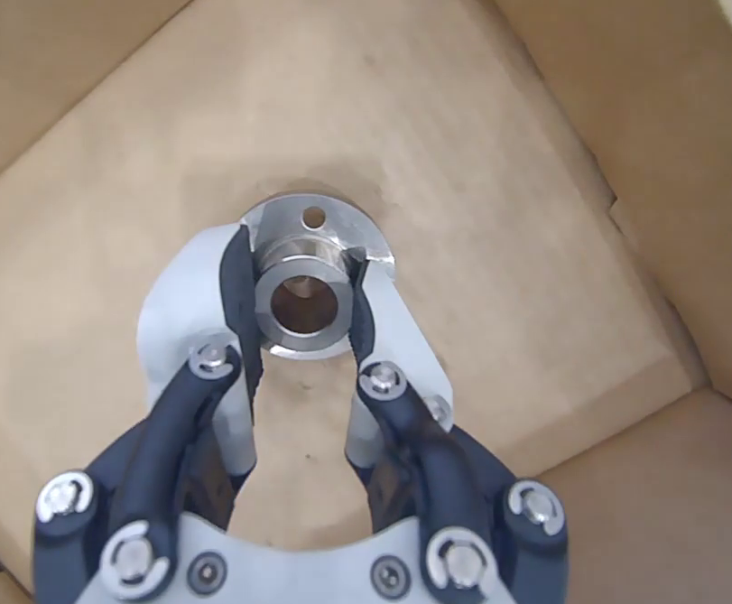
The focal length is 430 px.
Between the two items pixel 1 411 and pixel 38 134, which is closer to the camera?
pixel 38 134

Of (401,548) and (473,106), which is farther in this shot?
(473,106)

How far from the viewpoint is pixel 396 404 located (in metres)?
0.086

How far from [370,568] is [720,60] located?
0.103 meters

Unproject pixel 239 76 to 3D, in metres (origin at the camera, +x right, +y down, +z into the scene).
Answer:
(-0.040, -0.074, 0.131)

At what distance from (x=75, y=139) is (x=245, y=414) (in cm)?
12.1

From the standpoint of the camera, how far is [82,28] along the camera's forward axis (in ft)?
0.359

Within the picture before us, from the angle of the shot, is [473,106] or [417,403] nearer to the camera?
[417,403]

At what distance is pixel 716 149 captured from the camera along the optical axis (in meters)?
0.094

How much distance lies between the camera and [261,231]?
5.16 inches

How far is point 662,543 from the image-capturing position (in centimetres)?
13.0

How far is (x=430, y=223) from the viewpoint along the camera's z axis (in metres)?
0.144

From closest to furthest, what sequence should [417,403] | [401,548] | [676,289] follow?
[401,548], [417,403], [676,289]

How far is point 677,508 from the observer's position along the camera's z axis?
5.32 inches

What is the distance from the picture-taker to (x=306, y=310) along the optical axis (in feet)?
0.445

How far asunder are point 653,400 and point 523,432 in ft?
0.147

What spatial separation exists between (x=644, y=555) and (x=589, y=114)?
4.86 inches

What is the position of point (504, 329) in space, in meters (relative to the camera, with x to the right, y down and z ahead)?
(0.046, 0.009, 0.154)

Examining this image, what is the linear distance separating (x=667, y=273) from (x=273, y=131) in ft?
0.427

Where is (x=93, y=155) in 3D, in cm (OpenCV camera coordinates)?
(-9.5, -5.1, 13.5)

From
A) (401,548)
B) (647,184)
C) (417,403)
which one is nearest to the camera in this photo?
(401,548)

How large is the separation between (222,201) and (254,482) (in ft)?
0.354

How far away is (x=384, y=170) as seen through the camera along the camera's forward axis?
5.51 inches
